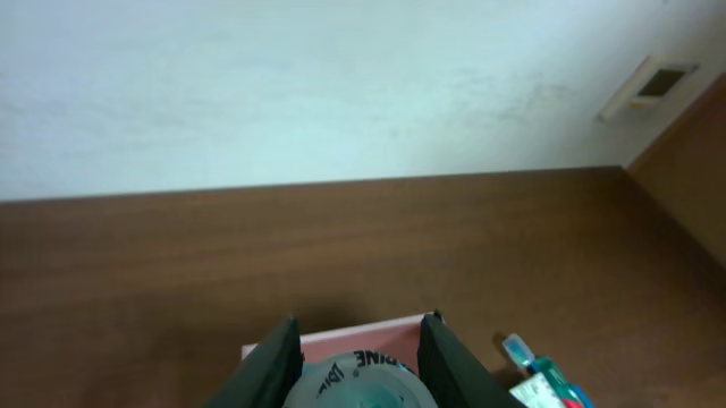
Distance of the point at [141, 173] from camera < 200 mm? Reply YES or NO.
NO

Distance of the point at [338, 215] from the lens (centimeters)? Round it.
56 cm

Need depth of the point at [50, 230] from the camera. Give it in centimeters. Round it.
43 cm

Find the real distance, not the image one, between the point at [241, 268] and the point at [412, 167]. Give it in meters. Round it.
0.33 m

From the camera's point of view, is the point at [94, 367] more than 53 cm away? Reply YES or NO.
NO

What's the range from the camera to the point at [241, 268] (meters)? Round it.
0.46 m

